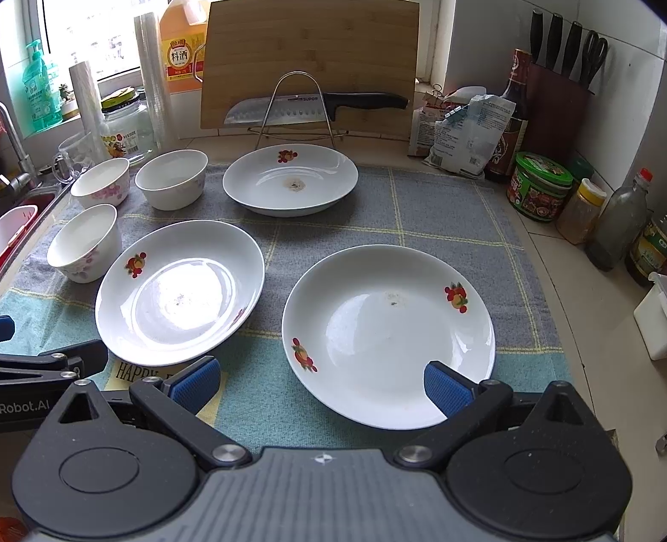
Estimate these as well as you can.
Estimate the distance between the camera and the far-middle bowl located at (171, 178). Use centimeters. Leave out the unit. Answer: 42.1
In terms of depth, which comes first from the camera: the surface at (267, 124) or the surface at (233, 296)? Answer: surface at (233, 296)
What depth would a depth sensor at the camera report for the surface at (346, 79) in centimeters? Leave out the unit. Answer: 43.7
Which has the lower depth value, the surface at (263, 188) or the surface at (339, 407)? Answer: surface at (339, 407)
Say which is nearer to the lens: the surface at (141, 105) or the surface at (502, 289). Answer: surface at (502, 289)
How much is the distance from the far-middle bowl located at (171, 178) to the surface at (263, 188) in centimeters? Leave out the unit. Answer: 14.9
